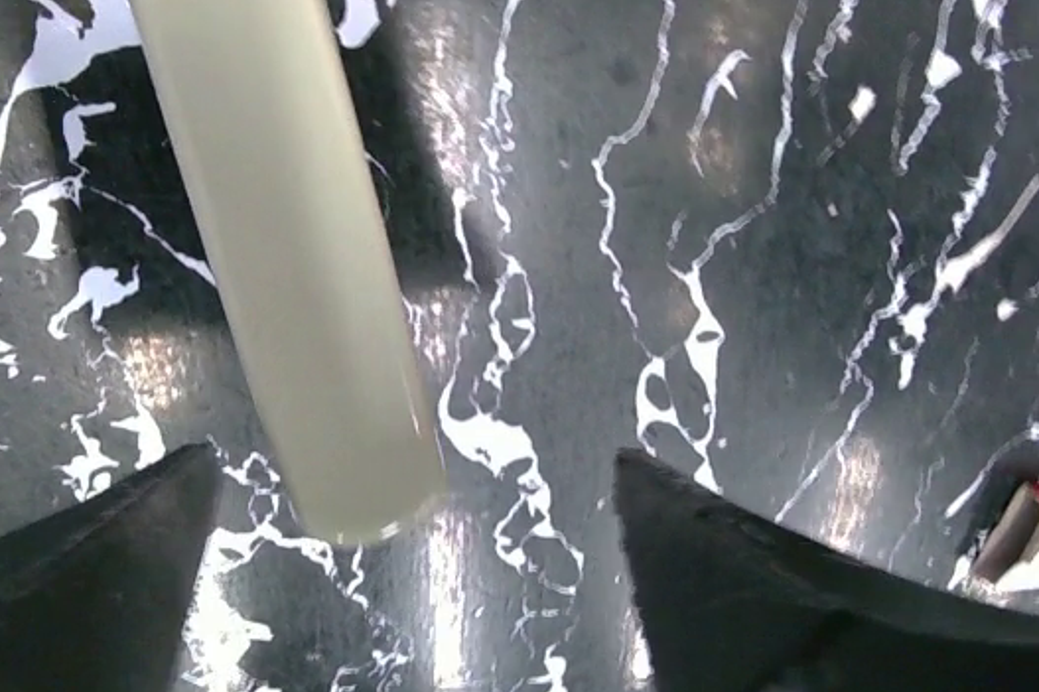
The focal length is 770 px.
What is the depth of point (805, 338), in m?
0.21
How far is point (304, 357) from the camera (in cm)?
12.2
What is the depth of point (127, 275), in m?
0.16
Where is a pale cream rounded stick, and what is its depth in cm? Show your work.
Position in the image: (282, 217)
Edges: (203, 243), (374, 196)
Size in the image = √((374 − 203)² + (243 − 196)²) = 177 px
Physical size ≈ 2.7 cm
Distance = focal length × physical size / size in the image = 770 × 2.7 / 177 = 11.7 cm
